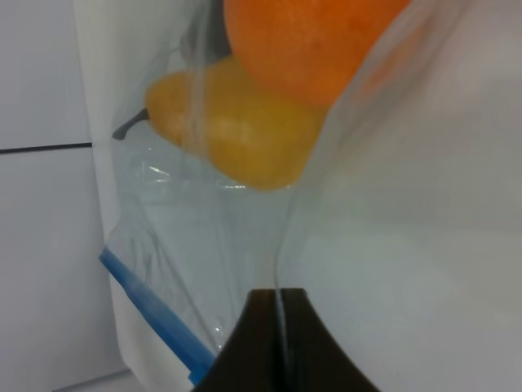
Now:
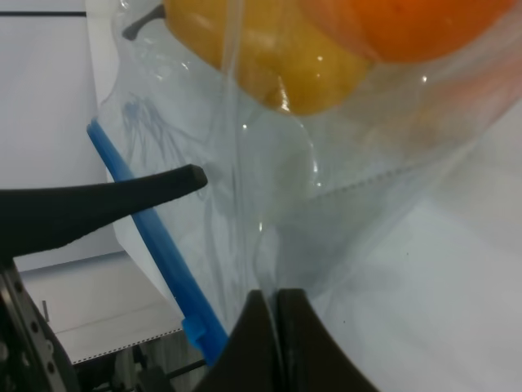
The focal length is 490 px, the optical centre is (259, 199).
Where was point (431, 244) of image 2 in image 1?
[417, 360]
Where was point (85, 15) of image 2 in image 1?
[90, 145]
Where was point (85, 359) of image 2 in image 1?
out of view
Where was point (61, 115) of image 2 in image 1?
[68, 238]
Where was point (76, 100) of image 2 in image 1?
[82, 223]
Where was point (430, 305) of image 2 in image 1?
out of view
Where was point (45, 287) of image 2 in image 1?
out of view
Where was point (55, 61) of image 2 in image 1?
[62, 189]
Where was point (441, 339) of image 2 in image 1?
out of view
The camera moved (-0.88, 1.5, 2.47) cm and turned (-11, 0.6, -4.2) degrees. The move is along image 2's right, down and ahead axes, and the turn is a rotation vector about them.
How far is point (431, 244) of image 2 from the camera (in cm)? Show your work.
Same point in image 1: (417, 360)
Lens distortion: small
With the camera's turn undone = (417, 360) rotated by (11, -0.6, 4.2) degrees = (396, 271)
Shift in x = 396 - 431 = -35 px
Pixels from centre = 396 - 259 = 137 px
Depth = (focal length * move right - pixels from centre * move ahead) / shift = (490 * (-0.88) - 137 * 2.47) / (-35) = (-431.2 - 338.39) / (-35) = -769.59 / (-35) = 22.0 cm
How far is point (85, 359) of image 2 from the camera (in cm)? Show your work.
Same point in image 1: out of view, so can't triangulate
Estimated depth ~ 116.7 cm
